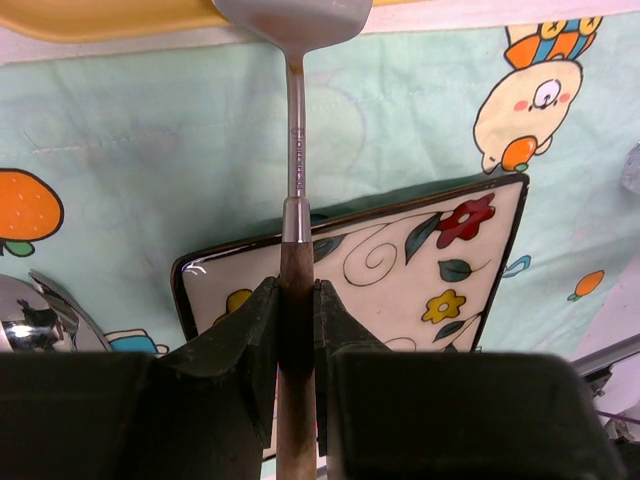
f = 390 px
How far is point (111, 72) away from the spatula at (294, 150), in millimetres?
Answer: 73 mm.
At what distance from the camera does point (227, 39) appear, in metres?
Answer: 0.146 m.
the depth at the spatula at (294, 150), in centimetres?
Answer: 13.0 cm.
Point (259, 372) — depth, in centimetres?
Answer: 9.0 cm.
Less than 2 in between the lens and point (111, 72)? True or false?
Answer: False.
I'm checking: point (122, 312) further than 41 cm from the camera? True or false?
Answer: False.
